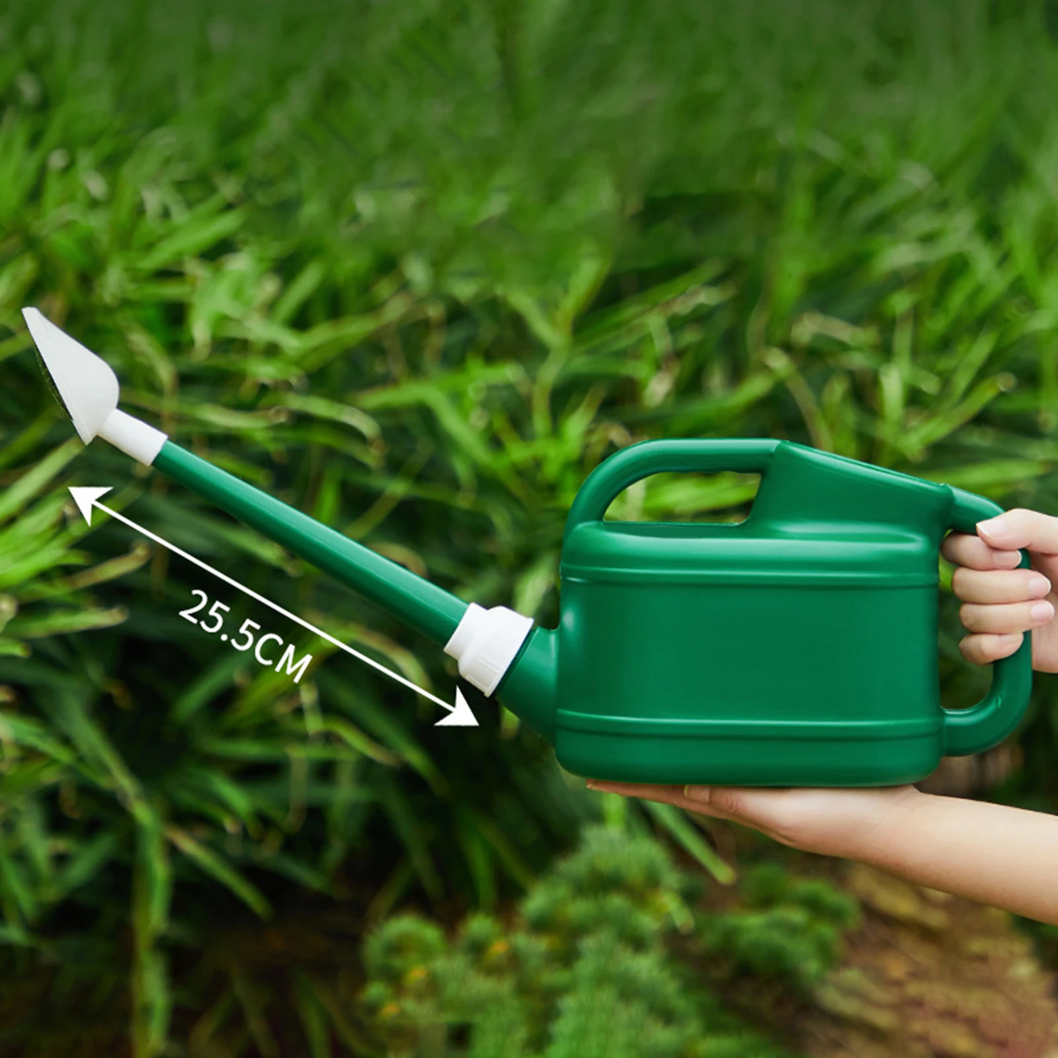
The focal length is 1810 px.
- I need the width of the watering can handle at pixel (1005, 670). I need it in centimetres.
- 5.5 centimeters.
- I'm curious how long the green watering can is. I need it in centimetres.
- 51.6 centimeters.
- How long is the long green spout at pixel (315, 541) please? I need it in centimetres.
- 35.6 centimeters.
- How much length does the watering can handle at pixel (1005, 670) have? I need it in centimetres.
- 13.8 centimeters.
